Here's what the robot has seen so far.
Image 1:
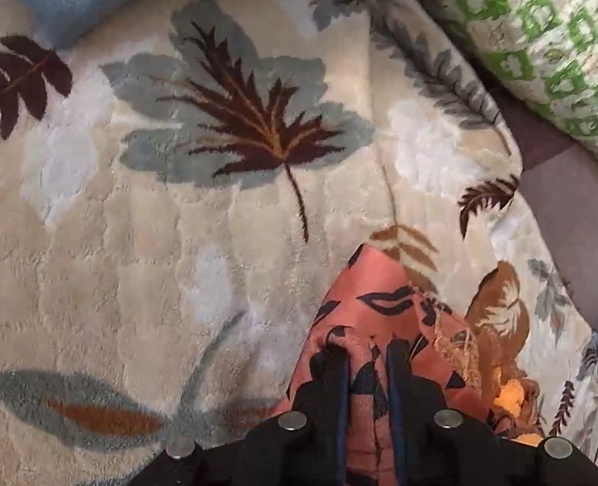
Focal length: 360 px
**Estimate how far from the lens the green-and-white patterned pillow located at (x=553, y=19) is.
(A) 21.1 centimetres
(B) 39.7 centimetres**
(A) 21.1 centimetres

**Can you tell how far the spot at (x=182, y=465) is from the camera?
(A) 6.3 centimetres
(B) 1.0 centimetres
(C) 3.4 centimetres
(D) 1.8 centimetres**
(A) 6.3 centimetres

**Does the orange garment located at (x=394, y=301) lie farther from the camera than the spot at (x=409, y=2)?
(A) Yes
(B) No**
(B) No

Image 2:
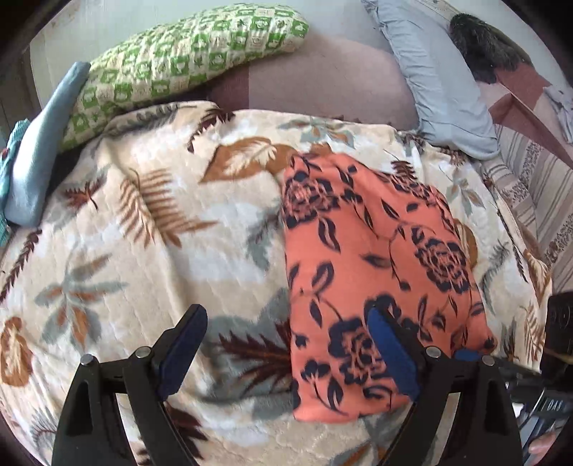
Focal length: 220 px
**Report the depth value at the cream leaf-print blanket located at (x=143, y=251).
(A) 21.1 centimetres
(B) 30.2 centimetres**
(A) 21.1 centimetres

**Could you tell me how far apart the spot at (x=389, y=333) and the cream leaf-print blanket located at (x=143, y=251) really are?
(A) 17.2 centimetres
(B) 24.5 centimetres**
(B) 24.5 centimetres

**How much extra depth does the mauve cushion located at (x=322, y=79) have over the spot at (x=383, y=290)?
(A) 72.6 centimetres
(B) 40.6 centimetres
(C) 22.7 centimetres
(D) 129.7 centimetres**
(C) 22.7 centimetres

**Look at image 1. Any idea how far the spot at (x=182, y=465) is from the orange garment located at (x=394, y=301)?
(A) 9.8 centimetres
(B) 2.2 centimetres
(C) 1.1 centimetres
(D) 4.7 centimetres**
(A) 9.8 centimetres

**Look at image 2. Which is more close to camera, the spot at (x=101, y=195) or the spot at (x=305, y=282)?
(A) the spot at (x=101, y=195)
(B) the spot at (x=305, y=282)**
(B) the spot at (x=305, y=282)

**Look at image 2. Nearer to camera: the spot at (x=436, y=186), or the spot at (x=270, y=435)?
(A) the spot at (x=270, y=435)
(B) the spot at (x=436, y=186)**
(A) the spot at (x=270, y=435)

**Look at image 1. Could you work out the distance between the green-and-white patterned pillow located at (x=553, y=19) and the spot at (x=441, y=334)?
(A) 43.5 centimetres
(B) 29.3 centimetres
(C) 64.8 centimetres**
(B) 29.3 centimetres

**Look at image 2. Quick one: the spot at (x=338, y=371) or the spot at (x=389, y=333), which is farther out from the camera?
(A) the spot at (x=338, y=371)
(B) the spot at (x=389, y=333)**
(A) the spot at (x=338, y=371)

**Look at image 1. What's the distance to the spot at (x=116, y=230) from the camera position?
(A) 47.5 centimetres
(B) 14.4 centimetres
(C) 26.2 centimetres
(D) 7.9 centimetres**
(B) 14.4 centimetres

